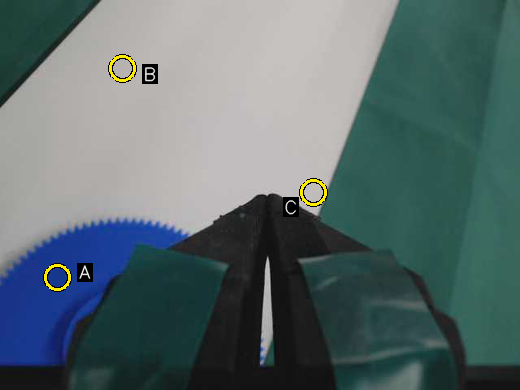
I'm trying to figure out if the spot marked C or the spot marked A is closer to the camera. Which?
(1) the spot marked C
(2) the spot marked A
(2) the spot marked A

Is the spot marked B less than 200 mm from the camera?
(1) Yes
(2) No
(2) No

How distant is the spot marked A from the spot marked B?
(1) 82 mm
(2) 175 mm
(2) 175 mm

